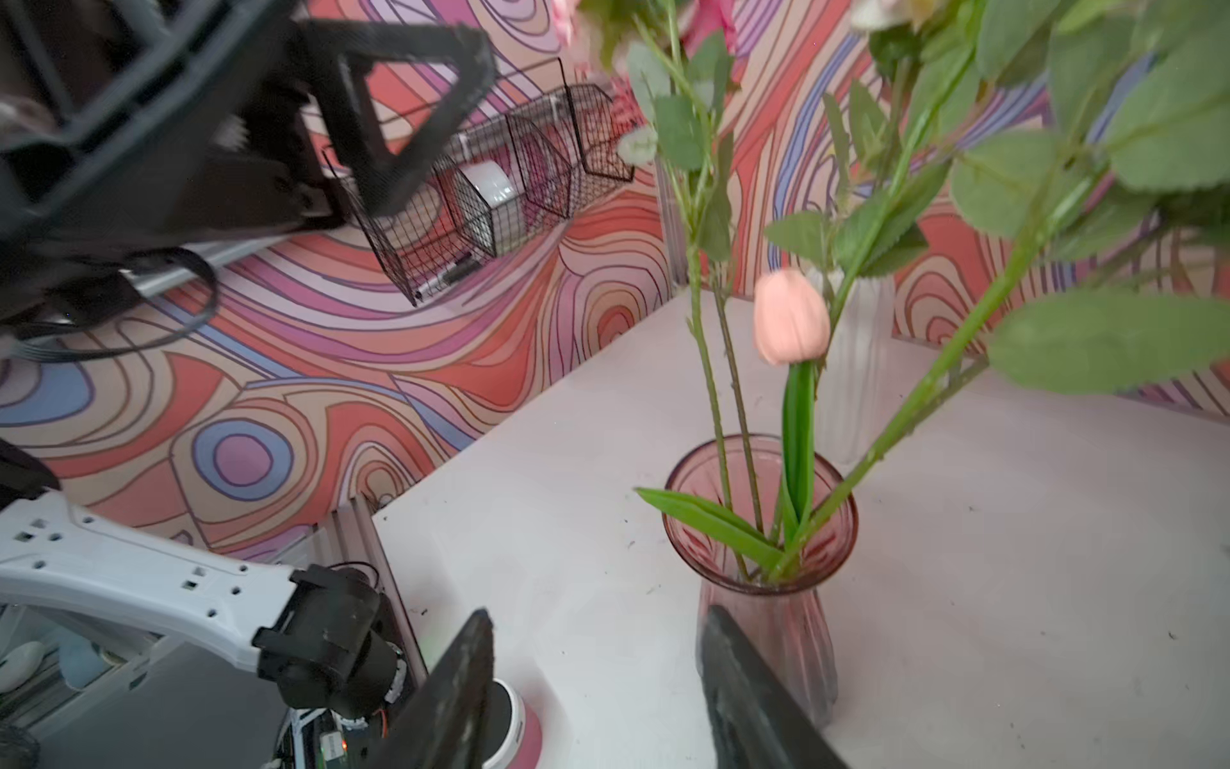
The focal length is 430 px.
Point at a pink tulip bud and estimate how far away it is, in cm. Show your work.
Location: (792, 313)
Endpoints: (782, 269), (797, 361)
Span in the image = √((797 − 782)² + (361 − 269)²) = 93 px
True span ≈ 4.2 cm
Distance = focal length × true span / span in the image = 430 × 4.2 / 93 = 19.4 cm
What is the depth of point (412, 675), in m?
0.436
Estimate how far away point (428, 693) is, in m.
0.070
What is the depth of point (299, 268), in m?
0.551
